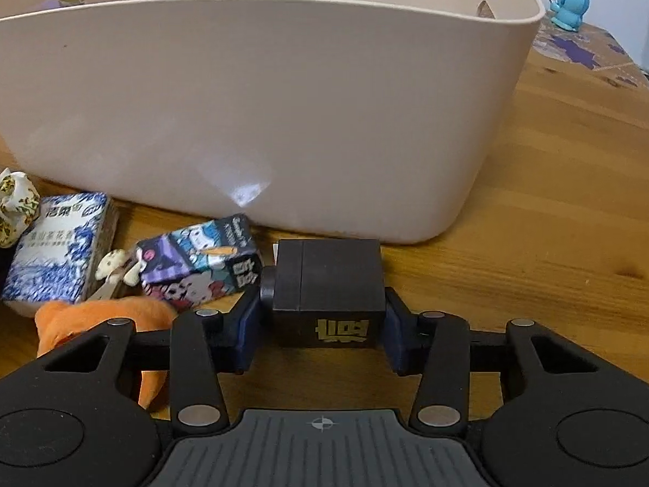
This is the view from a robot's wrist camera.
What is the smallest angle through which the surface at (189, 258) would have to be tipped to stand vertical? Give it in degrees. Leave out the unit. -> 85
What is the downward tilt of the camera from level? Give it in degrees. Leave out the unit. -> 53
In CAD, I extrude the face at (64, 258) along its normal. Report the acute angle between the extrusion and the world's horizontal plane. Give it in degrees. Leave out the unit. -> 86
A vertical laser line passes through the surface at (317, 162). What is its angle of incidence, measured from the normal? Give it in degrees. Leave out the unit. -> 85
